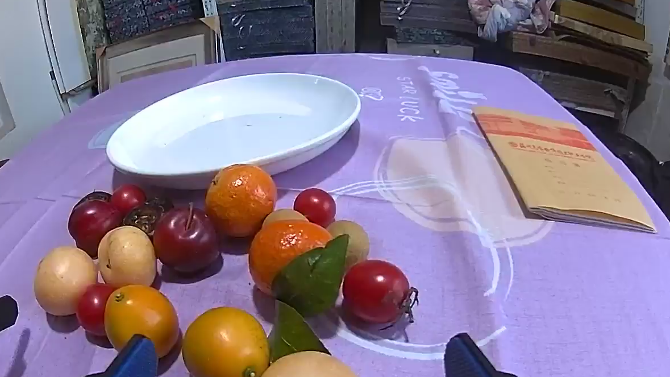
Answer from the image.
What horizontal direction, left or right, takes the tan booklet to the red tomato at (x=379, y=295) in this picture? Left
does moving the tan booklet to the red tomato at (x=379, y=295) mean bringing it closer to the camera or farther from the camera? Closer
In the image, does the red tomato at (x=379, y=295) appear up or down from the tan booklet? Down
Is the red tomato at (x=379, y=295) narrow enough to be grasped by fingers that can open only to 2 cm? Nope
